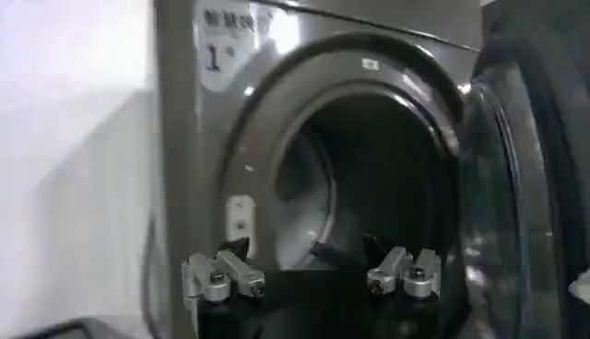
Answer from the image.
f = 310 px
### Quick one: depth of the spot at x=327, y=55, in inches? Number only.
18

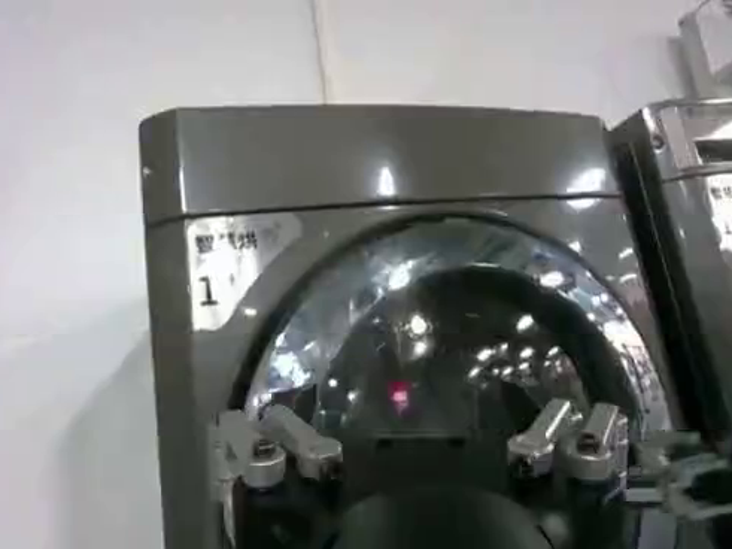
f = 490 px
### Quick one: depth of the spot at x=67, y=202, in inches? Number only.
50

